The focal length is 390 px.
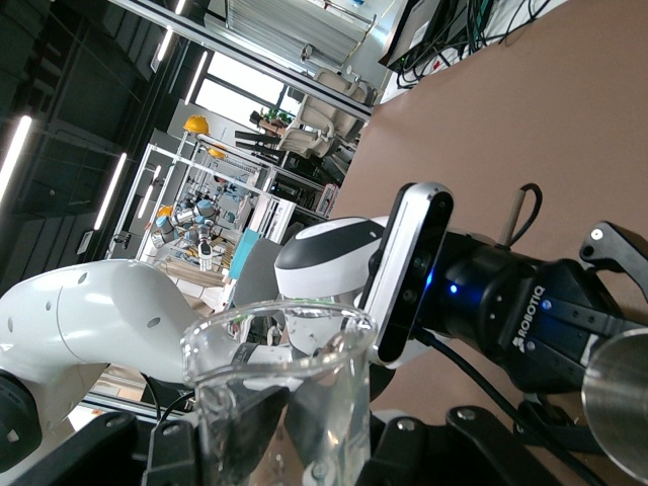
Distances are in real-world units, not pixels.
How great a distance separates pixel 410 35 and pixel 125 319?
0.995m

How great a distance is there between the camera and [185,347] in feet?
0.393

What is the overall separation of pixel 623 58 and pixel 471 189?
22.9 centimetres

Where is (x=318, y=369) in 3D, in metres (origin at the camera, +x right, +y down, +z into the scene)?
(-0.002, 0.033, 0.102)

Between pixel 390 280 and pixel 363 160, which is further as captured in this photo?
pixel 363 160

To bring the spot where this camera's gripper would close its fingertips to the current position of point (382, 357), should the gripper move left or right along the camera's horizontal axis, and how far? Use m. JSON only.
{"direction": "right", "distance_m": 0.042}

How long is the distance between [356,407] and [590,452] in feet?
0.579

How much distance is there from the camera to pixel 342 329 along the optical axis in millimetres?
127

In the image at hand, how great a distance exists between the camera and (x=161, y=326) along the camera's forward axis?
1.253 feet

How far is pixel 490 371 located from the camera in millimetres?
416

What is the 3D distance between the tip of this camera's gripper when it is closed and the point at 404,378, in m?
0.442

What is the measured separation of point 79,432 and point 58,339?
35.4 cm

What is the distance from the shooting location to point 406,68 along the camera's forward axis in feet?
3.419

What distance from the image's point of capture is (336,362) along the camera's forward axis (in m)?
0.106

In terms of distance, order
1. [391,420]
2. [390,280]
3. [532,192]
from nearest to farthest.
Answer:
[391,420], [390,280], [532,192]

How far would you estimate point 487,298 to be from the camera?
20.7 centimetres

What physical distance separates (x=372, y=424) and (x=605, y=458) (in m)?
0.274

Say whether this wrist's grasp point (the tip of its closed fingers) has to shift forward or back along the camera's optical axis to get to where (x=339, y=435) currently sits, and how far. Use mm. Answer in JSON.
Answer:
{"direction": "back", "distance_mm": 63}

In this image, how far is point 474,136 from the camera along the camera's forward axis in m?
0.626

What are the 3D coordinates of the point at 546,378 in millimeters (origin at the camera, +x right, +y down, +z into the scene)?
(113, 68, 199)

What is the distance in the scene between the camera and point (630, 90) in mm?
384

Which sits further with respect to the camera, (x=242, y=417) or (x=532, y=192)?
(x=532, y=192)

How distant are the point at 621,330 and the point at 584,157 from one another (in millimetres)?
304

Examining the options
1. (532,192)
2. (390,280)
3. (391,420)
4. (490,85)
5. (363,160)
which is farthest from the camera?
(363,160)

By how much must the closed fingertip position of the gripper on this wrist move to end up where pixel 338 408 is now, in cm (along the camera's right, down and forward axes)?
(1.4, -1.6, -5.9)

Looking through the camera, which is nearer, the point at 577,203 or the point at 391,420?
the point at 391,420

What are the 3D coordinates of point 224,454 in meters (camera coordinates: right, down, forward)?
(-0.025, 0.050, 0.093)
